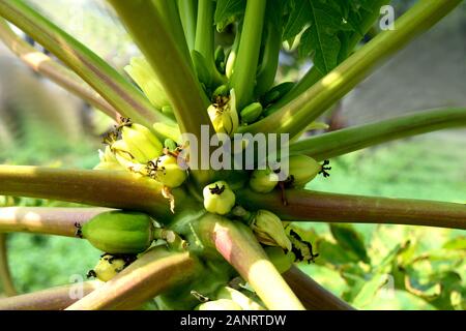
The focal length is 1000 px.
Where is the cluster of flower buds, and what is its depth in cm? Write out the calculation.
Pixel: (142, 154)
Edge pixels: (106, 139), (186, 174)
Size in pixels = √((186 − 106)² + (174 − 139)²) = 87 px
True size ≈ 7.6 cm
Distance from the camera = focal length × true size / size in pixels = 1000 × 7.6 / 87 = 87.4 cm
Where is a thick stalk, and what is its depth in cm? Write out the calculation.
Pixel: (141, 281)
Edge pixels: (66, 309), (193, 258)
Size in pixels = √((193 − 66)² + (309 − 258)²) = 137 px
True size ≈ 10.9 cm
Distance from the camera = focal length × true size / size in pixels = 1000 × 10.9 / 137 = 79.6 cm
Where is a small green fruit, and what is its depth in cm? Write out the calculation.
Pixel: (119, 232)
Edge pixels: (81, 231), (152, 233)
Size in pixels = √((152 − 81)² + (233 − 231)²) = 71 px
True size ≈ 6.0 cm
Distance from the camera = focal length × true size / size in pixels = 1000 × 6.0 / 71 = 84.5 cm
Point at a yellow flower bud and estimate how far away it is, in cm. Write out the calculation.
Pixel: (219, 305)
Edge pixels: (196, 307), (239, 305)
Size in pixels = √((239 − 196)² + (307 − 305)²) = 43 px
True size ≈ 3.5 cm
Distance from the camera = focal length × true size / size in pixels = 1000 × 3.5 / 43 = 81.4 cm
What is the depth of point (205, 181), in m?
0.860
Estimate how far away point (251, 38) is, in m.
0.884
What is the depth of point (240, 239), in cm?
81.1
